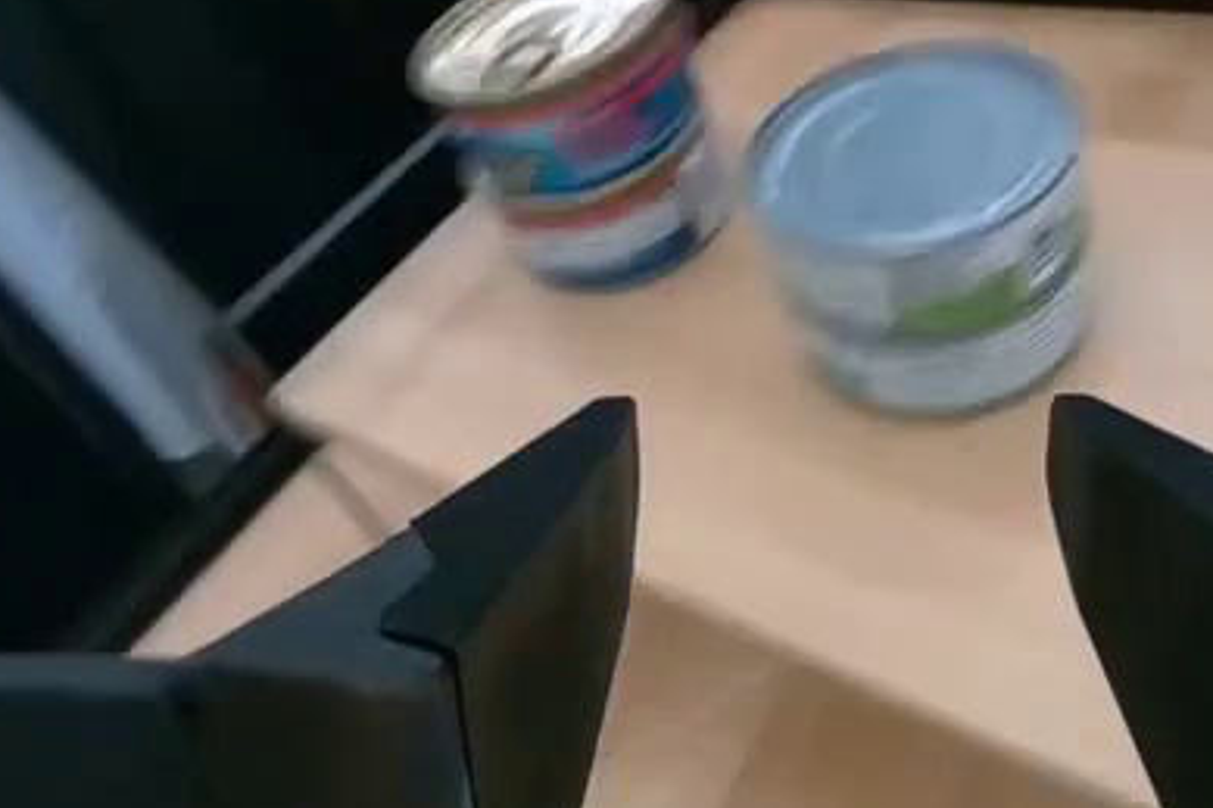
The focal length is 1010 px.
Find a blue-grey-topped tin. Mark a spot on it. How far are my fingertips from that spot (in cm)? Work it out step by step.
Where the fingertips would meet: at (831, 452), depth ≈ 11.0 cm
Blue-grey-topped tin: at (912, 182), depth ≈ 24.8 cm
Ahead = object depth - fingertip depth = 24.8 - 11.0 = 13.8 cm
Right of the fingertips ≈ 3.3 cm
Down from the fingertips ≈ -4.2 cm
Straight-line distance = √(ahead² + right² + down²) = √(13.8² + 3.3² + (-4.2)²) = 14.8 cm
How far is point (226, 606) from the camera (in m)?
0.49
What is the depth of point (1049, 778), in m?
0.21
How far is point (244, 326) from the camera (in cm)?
149.0
